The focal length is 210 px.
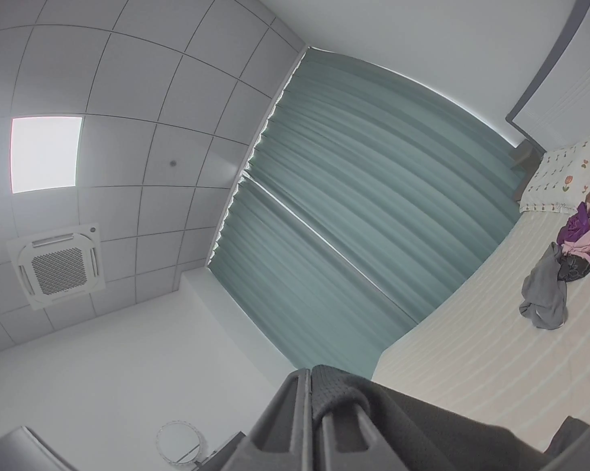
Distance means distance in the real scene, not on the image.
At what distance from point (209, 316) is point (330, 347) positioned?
65.94 inches

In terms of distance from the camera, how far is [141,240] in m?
2.093

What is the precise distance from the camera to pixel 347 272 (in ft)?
6.498

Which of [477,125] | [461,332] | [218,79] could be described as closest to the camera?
[461,332]

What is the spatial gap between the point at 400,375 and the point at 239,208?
251.4 cm

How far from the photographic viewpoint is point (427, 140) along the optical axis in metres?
1.488

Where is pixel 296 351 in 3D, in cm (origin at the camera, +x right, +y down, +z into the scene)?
(0.0, 148.9, 243.7)

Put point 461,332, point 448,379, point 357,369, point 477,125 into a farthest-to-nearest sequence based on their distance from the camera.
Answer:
point 357,369 > point 477,125 > point 461,332 > point 448,379

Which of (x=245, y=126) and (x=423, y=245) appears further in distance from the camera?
(x=245, y=126)

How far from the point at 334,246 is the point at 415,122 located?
53.15 inches

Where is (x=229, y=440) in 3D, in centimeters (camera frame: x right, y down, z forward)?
(-73.5, 209.7, 151.1)

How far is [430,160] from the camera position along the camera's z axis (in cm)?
149.2

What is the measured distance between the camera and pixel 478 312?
0.740m

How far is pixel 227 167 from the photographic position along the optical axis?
244.1 cm

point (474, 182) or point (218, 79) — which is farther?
point (218, 79)

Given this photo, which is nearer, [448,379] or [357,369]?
[448,379]

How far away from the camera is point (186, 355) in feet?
7.365

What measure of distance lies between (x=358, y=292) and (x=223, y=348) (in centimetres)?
196.7

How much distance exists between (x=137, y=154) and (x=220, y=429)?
2918 millimetres

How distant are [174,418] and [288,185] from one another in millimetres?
2879

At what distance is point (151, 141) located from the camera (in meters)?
1.589

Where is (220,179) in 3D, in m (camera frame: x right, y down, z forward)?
(-0.905, -0.689, 2.466)

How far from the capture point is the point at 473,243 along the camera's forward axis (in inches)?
52.85
